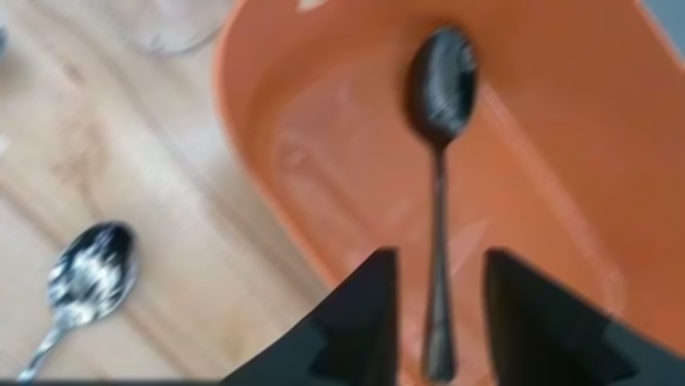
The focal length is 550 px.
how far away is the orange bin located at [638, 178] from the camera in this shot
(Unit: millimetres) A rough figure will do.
301 mm
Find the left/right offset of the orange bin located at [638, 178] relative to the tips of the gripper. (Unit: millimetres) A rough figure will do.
125 mm to the right
